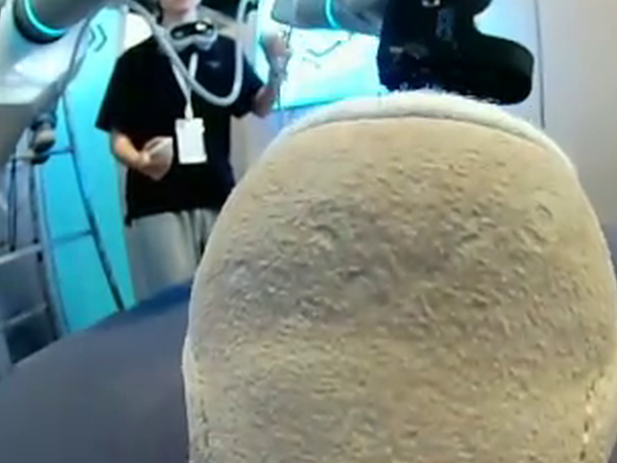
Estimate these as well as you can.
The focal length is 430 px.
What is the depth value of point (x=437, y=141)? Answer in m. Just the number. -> 0.059
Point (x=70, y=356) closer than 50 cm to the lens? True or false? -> true
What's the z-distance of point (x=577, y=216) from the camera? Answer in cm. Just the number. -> 5.6
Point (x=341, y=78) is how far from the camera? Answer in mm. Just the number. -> 1821
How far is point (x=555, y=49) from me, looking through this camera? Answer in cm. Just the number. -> 154.6
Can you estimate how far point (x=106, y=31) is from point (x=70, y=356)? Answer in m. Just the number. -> 2.701
